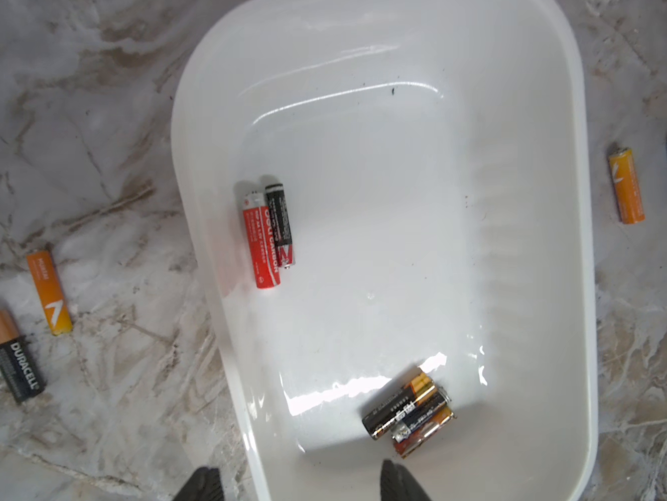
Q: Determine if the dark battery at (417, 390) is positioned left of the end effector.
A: No.
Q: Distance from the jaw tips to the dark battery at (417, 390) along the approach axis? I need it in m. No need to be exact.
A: 0.10m.
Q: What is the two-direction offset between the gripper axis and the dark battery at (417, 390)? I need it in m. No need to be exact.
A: 0.07m right / 0.06m down.
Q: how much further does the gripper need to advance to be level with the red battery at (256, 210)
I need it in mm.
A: 119mm.
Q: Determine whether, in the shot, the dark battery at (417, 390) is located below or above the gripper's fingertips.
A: Above.
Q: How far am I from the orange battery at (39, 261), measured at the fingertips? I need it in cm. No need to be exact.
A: 17cm.
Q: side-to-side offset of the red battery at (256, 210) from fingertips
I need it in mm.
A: 25mm left.
